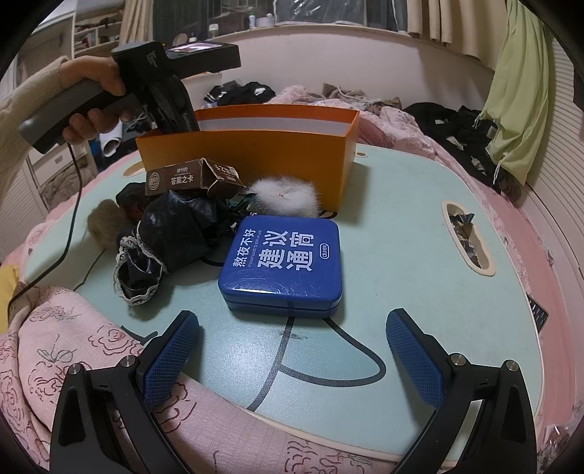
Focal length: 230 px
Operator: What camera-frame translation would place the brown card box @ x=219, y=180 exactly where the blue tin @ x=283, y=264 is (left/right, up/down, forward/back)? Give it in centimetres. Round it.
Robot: Right 4cm / down 5cm / back 1cm.
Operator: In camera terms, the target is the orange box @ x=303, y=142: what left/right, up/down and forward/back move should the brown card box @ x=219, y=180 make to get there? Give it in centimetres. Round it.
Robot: Right 5cm / up 4cm / forward 2cm.
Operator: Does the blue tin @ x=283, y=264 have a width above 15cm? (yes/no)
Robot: No.
